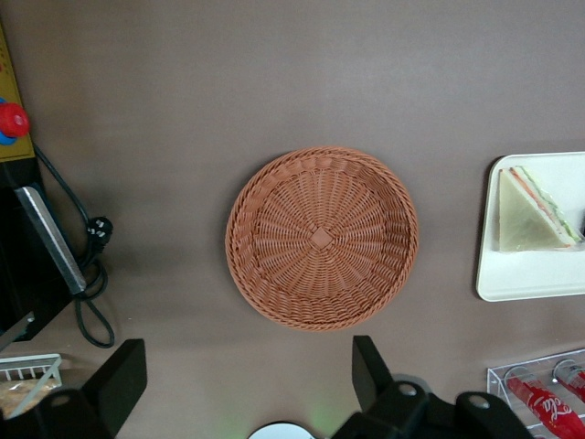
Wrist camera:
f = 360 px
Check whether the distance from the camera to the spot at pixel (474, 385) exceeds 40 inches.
no

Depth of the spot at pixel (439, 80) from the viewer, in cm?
approx. 54.0 centimeters

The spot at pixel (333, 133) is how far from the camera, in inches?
approx. 21.5 inches

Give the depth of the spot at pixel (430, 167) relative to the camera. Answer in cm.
approx. 57.8 centimeters

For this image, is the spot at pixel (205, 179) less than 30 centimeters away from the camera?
no

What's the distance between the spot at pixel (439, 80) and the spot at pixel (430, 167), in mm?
approx. 134 millimeters

